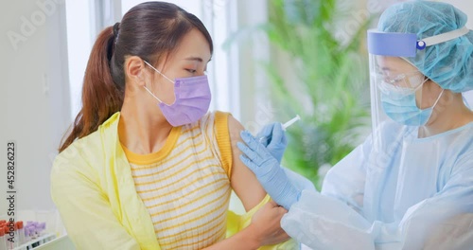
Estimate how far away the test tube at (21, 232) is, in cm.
194.4
